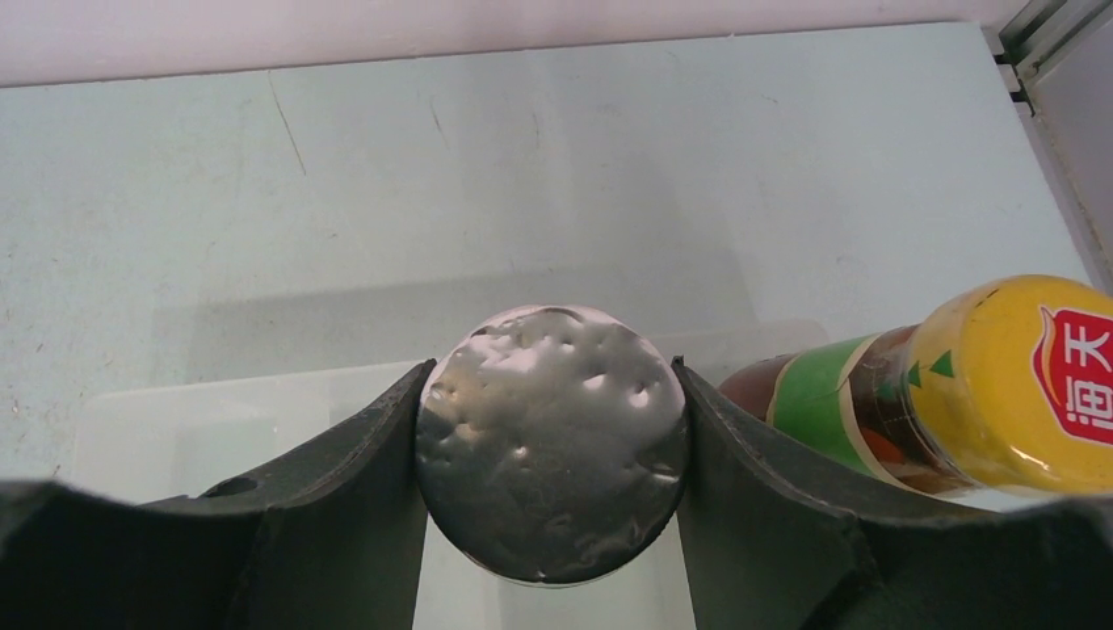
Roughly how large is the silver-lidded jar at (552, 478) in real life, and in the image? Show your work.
True size ≈ 5.4 cm
Edges: (552, 306), (552, 584)
Apparent size = 584 - 306 = 278 px
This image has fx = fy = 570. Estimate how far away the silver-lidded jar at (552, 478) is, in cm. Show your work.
Depth = focal length * true size / apparent size = 570 * 5.4 / 278 = 11.1 cm
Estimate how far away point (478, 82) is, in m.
0.329
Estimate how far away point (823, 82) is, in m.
0.338
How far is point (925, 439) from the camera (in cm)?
9.1
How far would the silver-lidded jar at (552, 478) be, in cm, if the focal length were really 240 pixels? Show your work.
Depth = focal length * true size / apparent size = 240 * 5.4 / 278 = 4.7 cm
